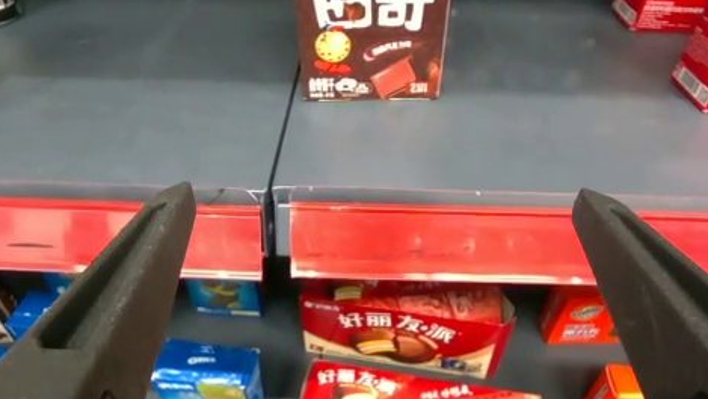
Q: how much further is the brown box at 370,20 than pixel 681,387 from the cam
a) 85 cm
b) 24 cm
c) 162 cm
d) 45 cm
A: b
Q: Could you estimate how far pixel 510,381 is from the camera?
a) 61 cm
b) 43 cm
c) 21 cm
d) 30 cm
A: a
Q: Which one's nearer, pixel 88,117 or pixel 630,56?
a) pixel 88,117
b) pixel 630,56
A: a
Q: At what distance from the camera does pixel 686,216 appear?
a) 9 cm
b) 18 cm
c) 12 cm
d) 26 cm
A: d
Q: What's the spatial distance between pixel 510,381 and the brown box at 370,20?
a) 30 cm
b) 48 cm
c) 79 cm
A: b
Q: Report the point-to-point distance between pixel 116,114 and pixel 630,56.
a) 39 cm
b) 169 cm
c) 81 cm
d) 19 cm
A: a
